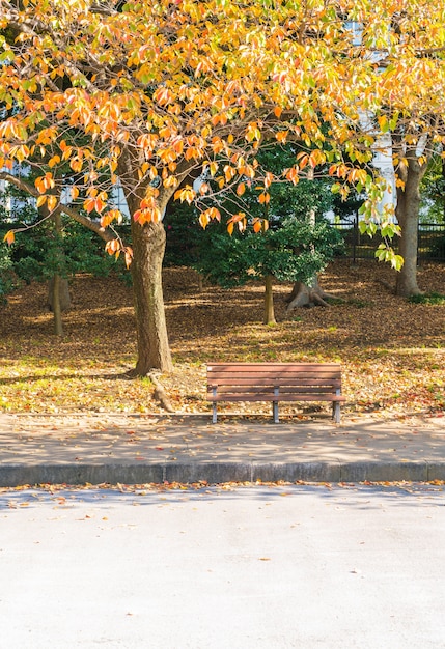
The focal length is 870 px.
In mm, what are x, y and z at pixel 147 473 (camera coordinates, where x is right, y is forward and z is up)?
(-778, 9094, -1550)

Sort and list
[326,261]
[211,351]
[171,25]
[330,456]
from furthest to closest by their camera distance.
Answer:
[326,261], [211,351], [171,25], [330,456]

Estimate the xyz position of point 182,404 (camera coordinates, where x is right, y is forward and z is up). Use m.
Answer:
(-0.64, 13.84, -1.27)

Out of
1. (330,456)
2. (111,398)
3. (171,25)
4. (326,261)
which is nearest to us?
(330,456)

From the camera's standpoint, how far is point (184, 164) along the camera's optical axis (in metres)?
15.2

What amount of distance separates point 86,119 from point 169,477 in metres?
3.74

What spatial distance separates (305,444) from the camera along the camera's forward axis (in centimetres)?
1043

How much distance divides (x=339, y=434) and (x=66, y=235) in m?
12.7

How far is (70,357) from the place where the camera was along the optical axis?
1877cm

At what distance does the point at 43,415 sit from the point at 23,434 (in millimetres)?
1826

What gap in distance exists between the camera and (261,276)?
77.3 ft

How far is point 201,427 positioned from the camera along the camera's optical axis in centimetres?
1175

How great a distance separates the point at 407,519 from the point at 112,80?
7.07 metres

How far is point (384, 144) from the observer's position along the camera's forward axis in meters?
34.4

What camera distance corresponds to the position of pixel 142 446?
33.7 feet

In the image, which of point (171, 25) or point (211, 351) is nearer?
point (171, 25)

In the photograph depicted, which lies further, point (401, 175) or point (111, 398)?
point (401, 175)

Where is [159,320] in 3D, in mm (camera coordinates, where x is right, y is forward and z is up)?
(-1126, 15547, 65)

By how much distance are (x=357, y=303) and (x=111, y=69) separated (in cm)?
1002

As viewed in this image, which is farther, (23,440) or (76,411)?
(76,411)

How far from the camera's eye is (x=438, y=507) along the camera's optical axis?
7.85 metres

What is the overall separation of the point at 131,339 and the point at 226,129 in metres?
8.73

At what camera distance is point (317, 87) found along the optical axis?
465 inches
